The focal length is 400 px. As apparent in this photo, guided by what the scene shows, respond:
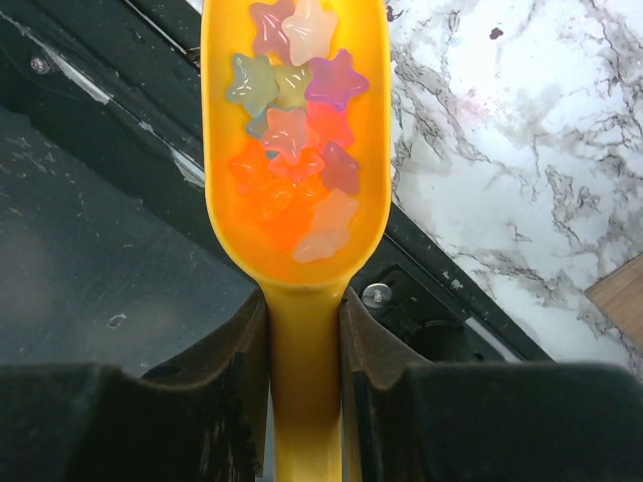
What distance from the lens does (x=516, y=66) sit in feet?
0.965

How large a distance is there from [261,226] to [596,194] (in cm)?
34.3

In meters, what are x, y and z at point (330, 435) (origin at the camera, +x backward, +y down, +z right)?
(-0.131, 0.064, 0.002)

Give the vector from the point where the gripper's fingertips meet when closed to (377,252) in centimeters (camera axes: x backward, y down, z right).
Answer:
(-22.9, -1.1, 5.6)

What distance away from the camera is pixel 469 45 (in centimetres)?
28.6

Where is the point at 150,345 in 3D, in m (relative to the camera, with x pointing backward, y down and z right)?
(-0.426, 0.111, -0.190)

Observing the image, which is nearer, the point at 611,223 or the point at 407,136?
the point at 407,136

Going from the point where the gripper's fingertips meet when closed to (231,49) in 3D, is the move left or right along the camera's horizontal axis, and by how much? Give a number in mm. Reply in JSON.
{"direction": "left", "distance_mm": 24}

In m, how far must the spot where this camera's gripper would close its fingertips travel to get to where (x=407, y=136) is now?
0.214

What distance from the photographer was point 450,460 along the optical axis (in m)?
0.030

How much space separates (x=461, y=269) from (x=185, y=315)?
0.284 metres

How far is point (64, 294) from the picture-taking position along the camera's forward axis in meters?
0.390

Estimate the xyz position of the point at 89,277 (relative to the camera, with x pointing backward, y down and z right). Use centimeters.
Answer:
(-38.0, 3.3, -22.9)

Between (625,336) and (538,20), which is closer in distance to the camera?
(538,20)

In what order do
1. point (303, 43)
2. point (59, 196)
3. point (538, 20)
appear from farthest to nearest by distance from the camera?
1. point (59, 196)
2. point (538, 20)
3. point (303, 43)

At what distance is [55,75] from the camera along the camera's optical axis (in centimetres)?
28.8

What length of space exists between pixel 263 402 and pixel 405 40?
0.270m

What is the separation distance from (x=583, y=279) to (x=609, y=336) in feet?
0.320

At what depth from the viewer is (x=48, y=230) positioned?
354 mm

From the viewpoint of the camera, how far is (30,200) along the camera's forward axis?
0.339 meters

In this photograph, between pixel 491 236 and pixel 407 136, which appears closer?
pixel 407 136

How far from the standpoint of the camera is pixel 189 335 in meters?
0.420

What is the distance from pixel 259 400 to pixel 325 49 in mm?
111

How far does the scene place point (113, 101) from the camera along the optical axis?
29.9cm

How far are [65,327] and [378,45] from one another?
0.436 metres

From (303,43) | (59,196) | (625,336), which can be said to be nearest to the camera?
(303,43)

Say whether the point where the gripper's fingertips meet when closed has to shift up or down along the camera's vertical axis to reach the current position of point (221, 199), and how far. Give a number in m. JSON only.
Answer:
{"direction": "up", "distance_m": 0.034}
